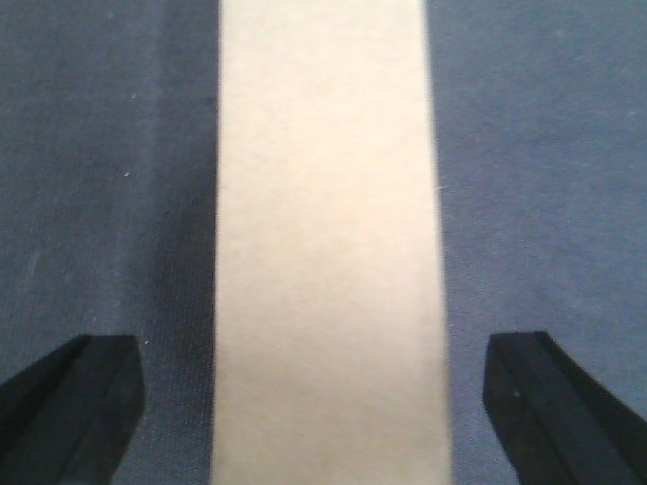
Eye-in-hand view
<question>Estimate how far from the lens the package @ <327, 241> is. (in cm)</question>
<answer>It's roughly 12.4 cm from the lens.</answer>
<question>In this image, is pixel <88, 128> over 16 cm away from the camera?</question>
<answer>yep</answer>
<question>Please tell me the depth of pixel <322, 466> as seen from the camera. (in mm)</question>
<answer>That's 116 mm.</answer>
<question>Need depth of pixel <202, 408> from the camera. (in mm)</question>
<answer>Close to 260 mm.</answer>
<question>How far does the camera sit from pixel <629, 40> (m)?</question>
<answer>Depth: 0.317 m.</answer>
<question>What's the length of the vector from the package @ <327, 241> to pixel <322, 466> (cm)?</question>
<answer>Around 5.0 cm, point to point.</answer>
